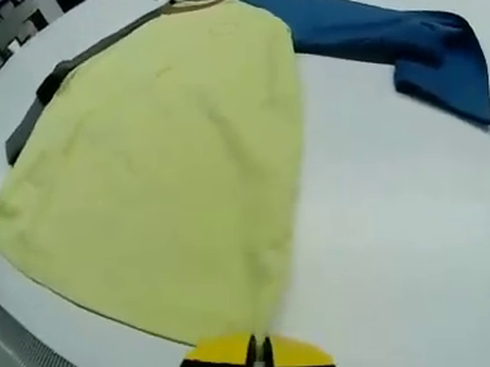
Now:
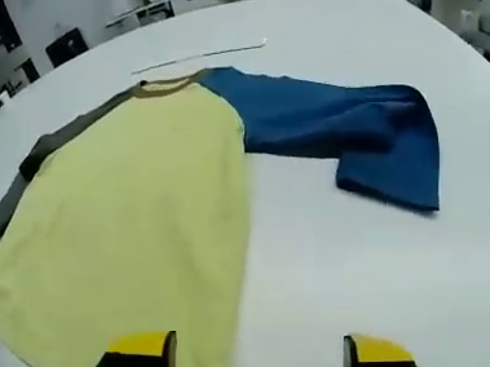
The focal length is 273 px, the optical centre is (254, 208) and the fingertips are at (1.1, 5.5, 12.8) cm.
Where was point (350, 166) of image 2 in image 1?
[407, 72]
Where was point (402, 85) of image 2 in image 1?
[448, 13]
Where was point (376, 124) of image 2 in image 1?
[428, 40]
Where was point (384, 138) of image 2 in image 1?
[437, 54]
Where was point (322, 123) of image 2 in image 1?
[374, 32]
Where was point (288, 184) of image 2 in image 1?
[345, 82]
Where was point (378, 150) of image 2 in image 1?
[431, 64]
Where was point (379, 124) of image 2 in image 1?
[431, 40]
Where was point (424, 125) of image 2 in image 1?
[472, 50]
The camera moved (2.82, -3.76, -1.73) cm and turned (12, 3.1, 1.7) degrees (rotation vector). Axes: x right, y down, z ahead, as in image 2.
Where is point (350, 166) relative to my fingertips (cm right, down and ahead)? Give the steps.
Match in image 1: (407, 72)
Lens distortion: too large to triangulate
Depth by eye ≈ 21.2 cm
Right of the camera ≈ 7.9 cm
Down from the camera ≈ -3.4 cm
Offset = (right, down, depth) - fingertips = (7.9, -3.4, 21.2) - (1.1, 5.5, 12.8) = (6.8, -8.9, 8.4) cm
Between the fingers? no
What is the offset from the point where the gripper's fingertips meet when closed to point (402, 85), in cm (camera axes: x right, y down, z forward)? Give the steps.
Match in image 1: (448, 13)
Lens distortion: too large to triangulate
Depth by eye ≈ 24.3 cm
Right of the camera ≈ 16.1 cm
Down from the camera ≈ -13.3 cm
Offset = (right, down, depth) - fingertips = (16.1, -13.3, 24.3) - (1.1, 5.5, 12.8) = (15.0, -18.8, 11.5) cm
Between the fingers? no
